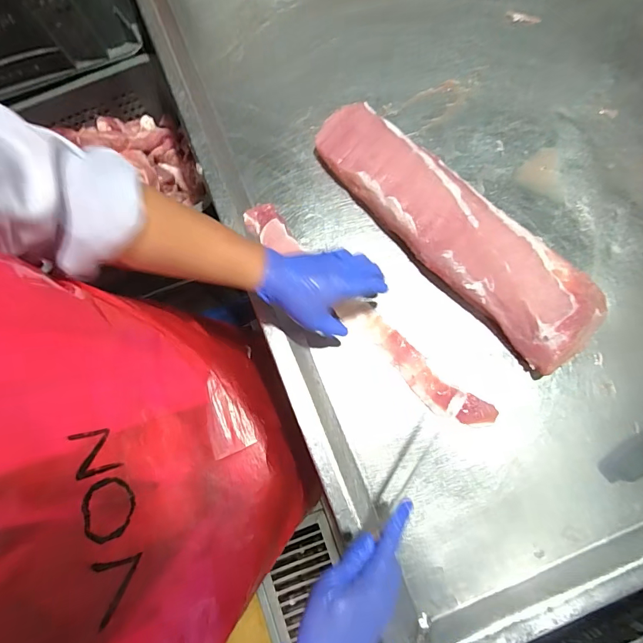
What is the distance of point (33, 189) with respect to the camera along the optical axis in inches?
11.85

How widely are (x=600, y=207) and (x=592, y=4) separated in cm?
38.5

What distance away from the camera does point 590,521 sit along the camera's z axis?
495 mm

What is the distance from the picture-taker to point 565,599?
46.0 cm

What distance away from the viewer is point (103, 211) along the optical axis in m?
0.350

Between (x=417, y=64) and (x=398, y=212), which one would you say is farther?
(x=417, y=64)

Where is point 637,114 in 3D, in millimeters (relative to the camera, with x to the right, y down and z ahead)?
(496, -324, 631)

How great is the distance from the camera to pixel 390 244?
1.925 ft

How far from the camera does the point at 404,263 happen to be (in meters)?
0.584

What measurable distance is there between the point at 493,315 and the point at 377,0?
1.911 feet

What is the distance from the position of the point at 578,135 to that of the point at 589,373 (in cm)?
36.7

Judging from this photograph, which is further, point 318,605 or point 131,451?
point 318,605

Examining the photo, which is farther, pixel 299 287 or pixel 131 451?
pixel 299 287

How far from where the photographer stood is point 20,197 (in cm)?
28.7

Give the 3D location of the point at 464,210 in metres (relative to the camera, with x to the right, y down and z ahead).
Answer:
(0.190, -0.148, 0.536)

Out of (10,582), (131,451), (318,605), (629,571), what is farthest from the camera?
(629,571)

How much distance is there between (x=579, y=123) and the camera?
626mm

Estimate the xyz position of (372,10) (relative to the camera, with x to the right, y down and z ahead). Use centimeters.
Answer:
(8.7, -53.4, 69.0)

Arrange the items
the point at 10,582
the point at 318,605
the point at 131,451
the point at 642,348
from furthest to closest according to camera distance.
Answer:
the point at 642,348 > the point at 318,605 > the point at 131,451 > the point at 10,582

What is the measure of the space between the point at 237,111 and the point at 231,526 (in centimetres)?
59.7

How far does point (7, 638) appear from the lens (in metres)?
0.156

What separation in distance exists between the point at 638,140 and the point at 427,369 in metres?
0.491

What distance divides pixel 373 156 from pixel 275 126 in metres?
0.180
